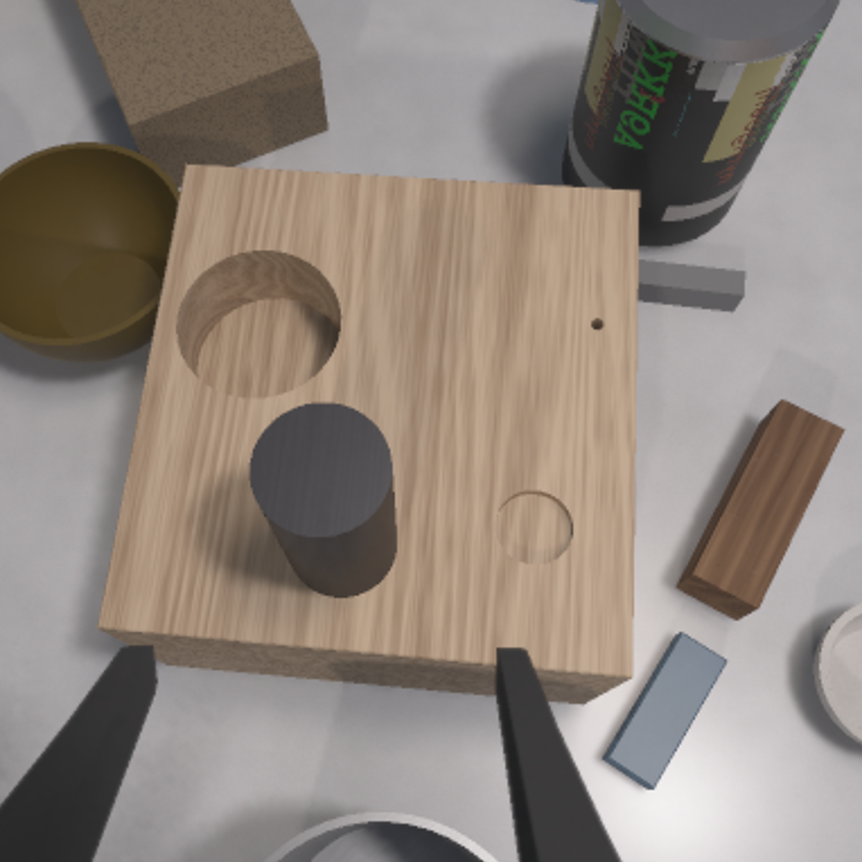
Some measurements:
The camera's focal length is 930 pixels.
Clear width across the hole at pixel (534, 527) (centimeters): 2.3cm
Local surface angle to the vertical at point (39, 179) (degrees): 9°
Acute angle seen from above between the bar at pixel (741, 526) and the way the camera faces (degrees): 27°
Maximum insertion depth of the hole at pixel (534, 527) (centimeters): 0.4cm
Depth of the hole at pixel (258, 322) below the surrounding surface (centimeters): 3.1cm
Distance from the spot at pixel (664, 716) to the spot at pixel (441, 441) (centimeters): 12.8cm
